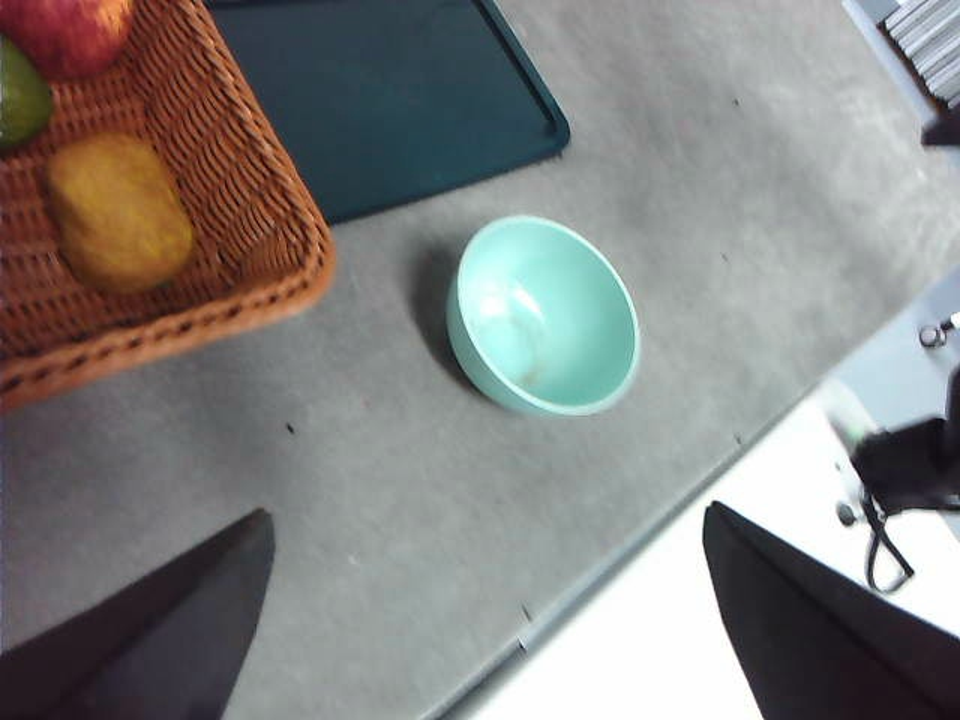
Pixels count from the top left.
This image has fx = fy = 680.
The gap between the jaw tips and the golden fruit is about 0.25 m.
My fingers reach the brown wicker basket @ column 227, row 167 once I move 0.13 m left, 0.04 m up and 0.24 m forward.
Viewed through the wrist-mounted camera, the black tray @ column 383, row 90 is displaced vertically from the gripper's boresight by 0.08 m up.
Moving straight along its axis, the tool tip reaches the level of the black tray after 0.38 m.
